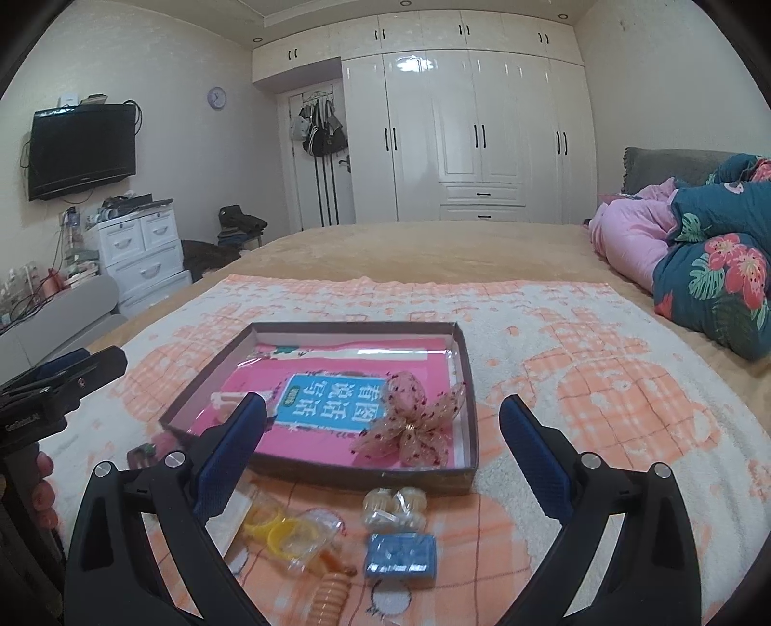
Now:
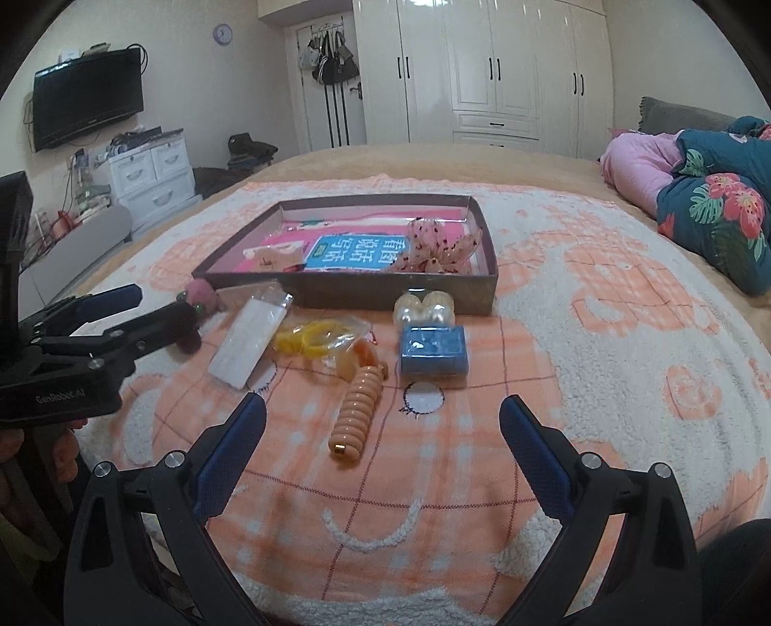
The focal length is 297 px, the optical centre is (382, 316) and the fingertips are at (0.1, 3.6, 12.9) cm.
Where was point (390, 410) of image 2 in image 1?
[357, 611]
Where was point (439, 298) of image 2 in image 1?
[410, 498]
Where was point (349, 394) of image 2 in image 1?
[317, 602]
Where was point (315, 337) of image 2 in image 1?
[281, 540]
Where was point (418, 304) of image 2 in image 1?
[388, 503]
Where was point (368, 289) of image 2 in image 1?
[336, 477]
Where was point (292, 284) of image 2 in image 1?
[257, 461]
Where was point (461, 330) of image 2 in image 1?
[431, 536]
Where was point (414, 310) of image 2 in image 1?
[382, 512]
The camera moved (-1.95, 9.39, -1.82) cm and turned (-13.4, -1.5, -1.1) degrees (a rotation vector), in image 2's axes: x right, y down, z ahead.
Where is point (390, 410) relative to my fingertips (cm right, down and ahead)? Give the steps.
Match in image 1: (357, 611)
Lens distortion: too large to triangulate
Estimated depth ~ 16.9 cm
Right of the camera ~ 0.4 cm
Down from the camera ~ 5.6 cm
From the fingertips = (right, down, depth) - fingertips = (0.4, 5.6, 16.9) - (0.1, 3.6, 12.9) = (0.3, 2.0, 4.0) cm
Is that point where the fingertips would close? no
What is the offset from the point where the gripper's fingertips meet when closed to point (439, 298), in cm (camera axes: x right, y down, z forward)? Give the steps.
Match in image 1: (410, 498)
Lens distortion: too large to triangulate
Estimated depth ~ 21.4 cm
Right of the camera = (x - centre x) * depth / focal length = (439 - 382) * 21.4 / 297 = 4.1 cm
Down from the camera = (y - centre y) * depth / focal length = (298 - 316) * 21.4 / 297 = -1.3 cm
From the fingertips = (right, down, depth) - fingertips = (4.1, -1.3, 21.4) - (0.1, 3.6, 12.9) = (4.0, -4.9, 8.5) cm
Is that point where the fingertips would close? no
